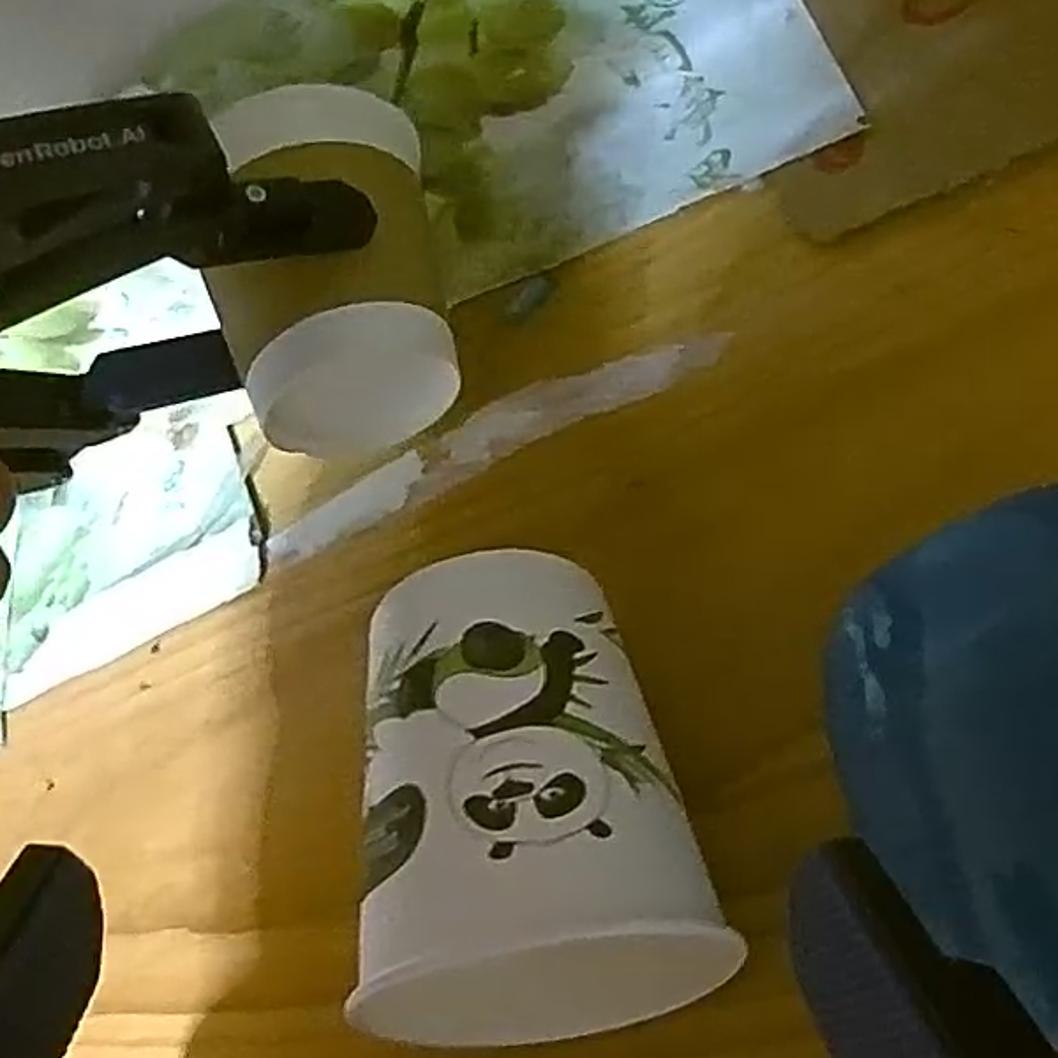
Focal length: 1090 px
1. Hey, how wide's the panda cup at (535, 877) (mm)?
58
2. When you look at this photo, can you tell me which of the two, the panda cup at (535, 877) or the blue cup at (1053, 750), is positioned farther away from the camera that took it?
panda cup
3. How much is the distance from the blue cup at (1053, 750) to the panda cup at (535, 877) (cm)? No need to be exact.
8
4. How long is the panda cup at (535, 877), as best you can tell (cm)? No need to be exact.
10
